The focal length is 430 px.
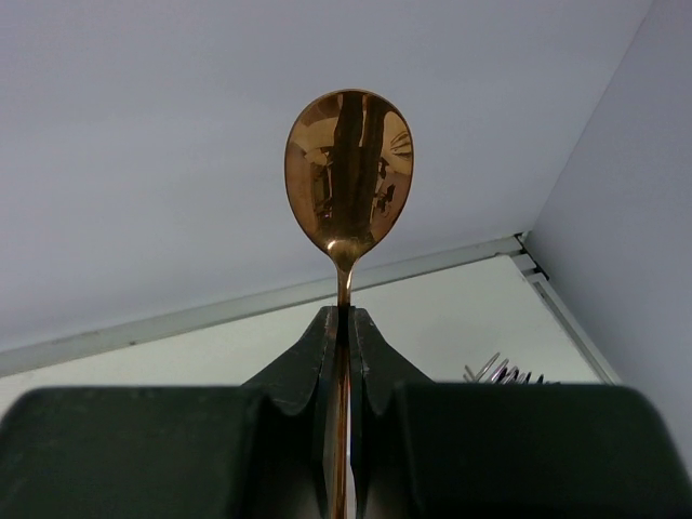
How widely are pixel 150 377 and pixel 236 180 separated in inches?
7.51

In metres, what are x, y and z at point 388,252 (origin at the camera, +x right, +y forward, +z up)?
(0.050, 0.464, 0.006)

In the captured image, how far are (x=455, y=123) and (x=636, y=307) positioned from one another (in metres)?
0.249

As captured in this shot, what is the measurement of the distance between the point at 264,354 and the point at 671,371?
0.370 meters

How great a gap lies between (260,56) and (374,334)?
0.726ft

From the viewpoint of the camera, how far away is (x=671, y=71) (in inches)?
12.95

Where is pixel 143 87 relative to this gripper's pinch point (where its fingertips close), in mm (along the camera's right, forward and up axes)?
(-122, 110, 126)

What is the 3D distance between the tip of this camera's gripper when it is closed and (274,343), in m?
0.265

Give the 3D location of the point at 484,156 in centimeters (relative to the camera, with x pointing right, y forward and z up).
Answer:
(13.5, 40.1, 9.6)

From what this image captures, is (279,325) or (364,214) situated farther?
(279,325)

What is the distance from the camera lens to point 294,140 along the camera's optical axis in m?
0.129

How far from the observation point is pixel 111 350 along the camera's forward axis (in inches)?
15.25

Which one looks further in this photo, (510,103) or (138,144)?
(510,103)

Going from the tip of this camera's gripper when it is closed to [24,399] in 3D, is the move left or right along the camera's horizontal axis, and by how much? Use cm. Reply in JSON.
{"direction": "left", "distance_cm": 2.6}

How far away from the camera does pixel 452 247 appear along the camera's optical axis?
0.495 metres

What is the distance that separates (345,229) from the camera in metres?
0.136

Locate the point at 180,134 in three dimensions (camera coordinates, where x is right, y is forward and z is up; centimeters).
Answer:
(-11.1, 29.1, 8.4)

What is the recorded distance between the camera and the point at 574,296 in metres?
0.468

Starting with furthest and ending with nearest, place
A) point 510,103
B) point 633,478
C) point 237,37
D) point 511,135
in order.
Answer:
point 511,135
point 510,103
point 237,37
point 633,478

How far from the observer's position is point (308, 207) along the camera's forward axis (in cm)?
13.4

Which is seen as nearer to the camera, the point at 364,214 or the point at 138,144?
the point at 364,214

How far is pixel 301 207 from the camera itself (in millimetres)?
134

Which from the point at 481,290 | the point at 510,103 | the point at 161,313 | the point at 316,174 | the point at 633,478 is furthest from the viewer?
the point at 481,290

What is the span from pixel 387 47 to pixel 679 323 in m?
0.339

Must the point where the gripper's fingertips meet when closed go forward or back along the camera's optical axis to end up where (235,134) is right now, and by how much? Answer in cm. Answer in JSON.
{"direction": "forward", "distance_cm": 15.5}

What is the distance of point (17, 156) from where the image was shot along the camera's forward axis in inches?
10.48

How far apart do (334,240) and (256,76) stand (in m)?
0.187
